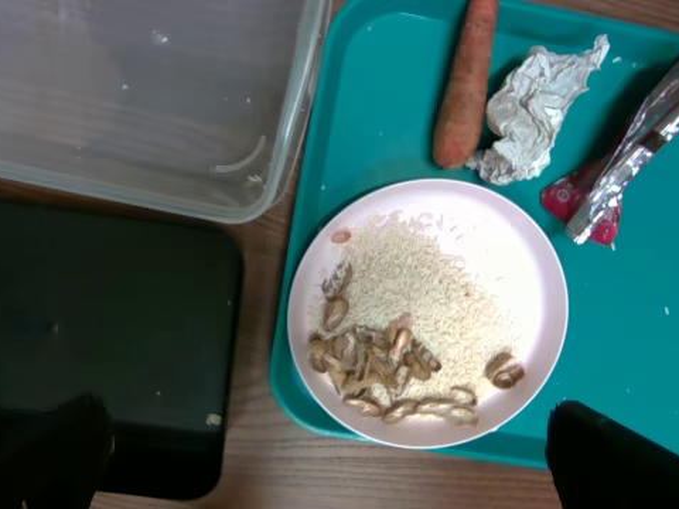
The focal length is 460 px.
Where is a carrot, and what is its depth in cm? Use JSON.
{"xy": [460, 120], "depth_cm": 27.4}
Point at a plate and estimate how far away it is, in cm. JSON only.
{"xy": [485, 232], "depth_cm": 30.7}
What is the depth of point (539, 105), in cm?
27.0
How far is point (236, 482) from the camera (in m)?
0.348
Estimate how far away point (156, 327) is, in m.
0.320
